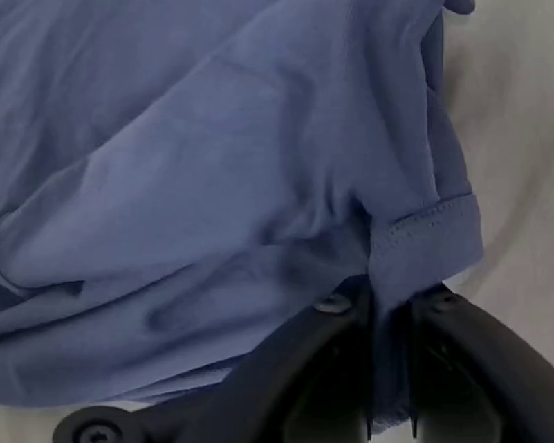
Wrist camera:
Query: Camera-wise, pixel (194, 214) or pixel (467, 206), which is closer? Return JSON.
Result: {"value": "pixel (467, 206)"}
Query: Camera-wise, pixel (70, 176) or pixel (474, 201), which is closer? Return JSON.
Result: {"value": "pixel (474, 201)"}
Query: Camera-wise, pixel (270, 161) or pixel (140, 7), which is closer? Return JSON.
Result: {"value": "pixel (270, 161)"}
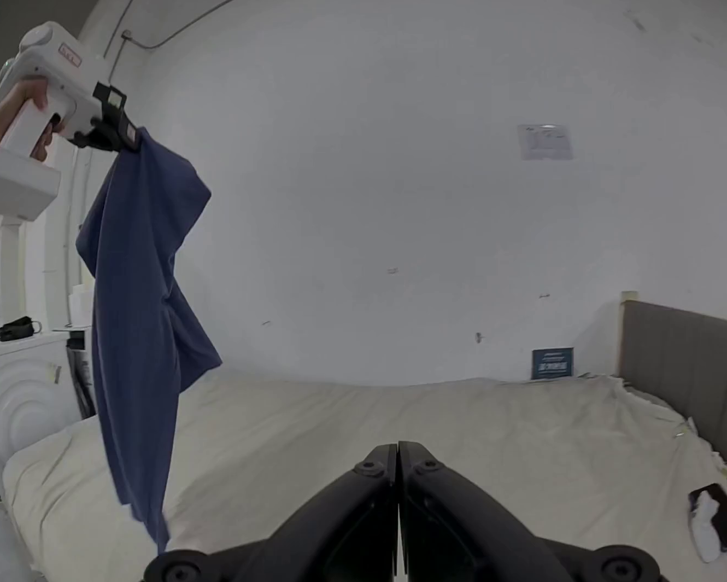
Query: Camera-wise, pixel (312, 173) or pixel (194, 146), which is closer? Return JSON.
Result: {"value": "pixel (312, 173)"}
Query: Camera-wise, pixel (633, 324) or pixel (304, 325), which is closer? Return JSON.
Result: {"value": "pixel (633, 324)"}
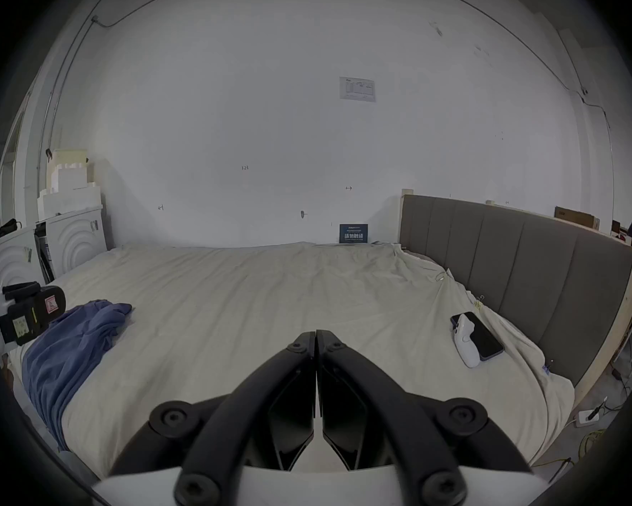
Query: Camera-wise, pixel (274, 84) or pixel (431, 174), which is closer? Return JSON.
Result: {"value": "pixel (274, 84)"}
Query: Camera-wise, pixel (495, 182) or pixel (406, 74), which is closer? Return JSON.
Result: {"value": "pixel (406, 74)"}
